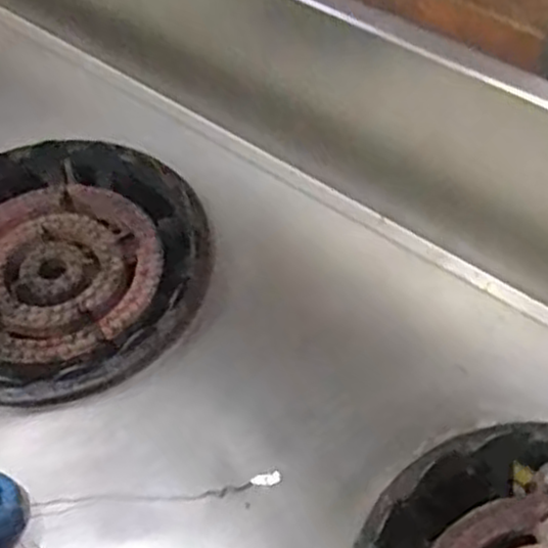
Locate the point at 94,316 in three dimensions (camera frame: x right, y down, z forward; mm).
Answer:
(-182, 43, 795)

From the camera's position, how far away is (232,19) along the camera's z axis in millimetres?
1159

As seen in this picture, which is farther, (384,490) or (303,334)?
(303,334)

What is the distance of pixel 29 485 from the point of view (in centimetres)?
67.3

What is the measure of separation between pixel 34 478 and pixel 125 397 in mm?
108

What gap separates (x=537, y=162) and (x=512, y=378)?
0.718 feet

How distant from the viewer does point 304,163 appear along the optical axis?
1232 mm

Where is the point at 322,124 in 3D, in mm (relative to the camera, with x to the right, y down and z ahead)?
(70, -219, 1171)

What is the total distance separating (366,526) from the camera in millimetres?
648

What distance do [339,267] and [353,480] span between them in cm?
20.5

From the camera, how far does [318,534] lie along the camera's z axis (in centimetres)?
65.6

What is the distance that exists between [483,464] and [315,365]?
169 mm

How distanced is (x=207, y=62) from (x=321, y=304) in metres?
0.628

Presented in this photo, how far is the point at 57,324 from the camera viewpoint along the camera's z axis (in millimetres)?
796

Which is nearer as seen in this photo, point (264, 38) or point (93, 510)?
point (93, 510)

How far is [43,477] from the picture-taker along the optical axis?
678mm

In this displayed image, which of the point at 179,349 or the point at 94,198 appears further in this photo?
the point at 94,198

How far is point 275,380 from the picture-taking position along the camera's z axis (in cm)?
73.1

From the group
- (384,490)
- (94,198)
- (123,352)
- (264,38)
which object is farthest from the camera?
(264,38)

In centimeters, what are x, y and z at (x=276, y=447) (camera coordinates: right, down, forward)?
(0.2, 15.3, 69.7)

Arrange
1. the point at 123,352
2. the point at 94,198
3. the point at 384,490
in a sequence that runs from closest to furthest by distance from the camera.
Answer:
the point at 384,490
the point at 123,352
the point at 94,198

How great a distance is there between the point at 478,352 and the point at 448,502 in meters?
0.144

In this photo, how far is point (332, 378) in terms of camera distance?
2.382 feet
